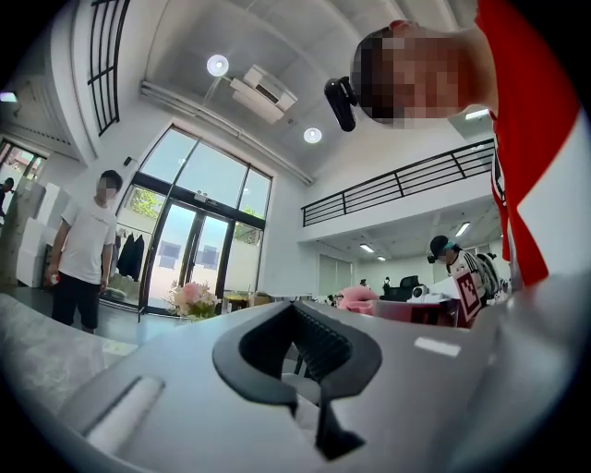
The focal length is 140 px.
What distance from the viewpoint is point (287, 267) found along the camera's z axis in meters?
3.91

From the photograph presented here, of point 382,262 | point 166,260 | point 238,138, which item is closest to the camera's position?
point 166,260

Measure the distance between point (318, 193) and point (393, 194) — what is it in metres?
2.35

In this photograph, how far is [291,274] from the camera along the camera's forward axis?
394.7cm

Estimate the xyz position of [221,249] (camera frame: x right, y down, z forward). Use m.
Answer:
(-1.624, 0.388, 3.045)

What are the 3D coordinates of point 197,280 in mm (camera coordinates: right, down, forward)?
(-1983, 999, 2551)

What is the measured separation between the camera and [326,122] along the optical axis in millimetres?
3635

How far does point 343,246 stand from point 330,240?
802 millimetres

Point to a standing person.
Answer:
[83, 249]

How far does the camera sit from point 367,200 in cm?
319.4

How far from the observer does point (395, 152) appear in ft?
9.30

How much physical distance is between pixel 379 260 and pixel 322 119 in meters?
6.22

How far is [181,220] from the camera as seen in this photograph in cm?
253.1

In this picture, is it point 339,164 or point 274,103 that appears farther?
point 339,164

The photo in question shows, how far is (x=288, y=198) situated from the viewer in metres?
4.44

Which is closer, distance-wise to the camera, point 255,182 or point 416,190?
point 416,190

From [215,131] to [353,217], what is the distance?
168.38 inches

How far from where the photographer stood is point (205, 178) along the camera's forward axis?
302.6 centimetres
